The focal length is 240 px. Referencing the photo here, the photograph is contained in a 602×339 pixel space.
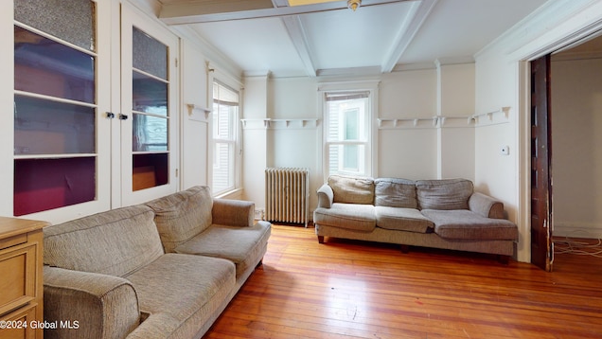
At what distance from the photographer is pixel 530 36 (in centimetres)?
241

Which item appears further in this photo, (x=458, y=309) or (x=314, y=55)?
(x=314, y=55)

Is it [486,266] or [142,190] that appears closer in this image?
[142,190]

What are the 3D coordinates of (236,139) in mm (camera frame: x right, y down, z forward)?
(-1084, -496, 3999)

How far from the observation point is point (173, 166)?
2.50 metres

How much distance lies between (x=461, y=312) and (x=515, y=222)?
152 cm

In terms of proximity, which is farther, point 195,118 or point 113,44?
point 195,118

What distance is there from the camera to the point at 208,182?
3.15 metres

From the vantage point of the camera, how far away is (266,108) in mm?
4081

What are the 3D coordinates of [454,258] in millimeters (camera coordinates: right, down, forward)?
(1754, 1022, 2748)

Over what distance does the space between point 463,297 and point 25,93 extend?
3.31m

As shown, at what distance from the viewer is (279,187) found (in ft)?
12.7

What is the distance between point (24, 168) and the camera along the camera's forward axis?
134cm

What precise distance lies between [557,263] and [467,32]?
8.95ft

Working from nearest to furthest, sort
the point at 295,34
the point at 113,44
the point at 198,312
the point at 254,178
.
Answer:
the point at 198,312
the point at 113,44
the point at 295,34
the point at 254,178

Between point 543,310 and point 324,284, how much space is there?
170 centimetres

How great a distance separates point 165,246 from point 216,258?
0.52m

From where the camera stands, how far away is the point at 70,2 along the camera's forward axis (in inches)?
60.2

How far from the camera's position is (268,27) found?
2.58 m

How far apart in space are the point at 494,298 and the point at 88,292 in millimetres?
2752

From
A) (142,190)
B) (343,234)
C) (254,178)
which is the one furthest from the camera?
(254,178)

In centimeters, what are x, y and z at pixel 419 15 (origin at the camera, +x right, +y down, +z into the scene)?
(110, -143, 223)

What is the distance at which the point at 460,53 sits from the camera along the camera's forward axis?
3327mm
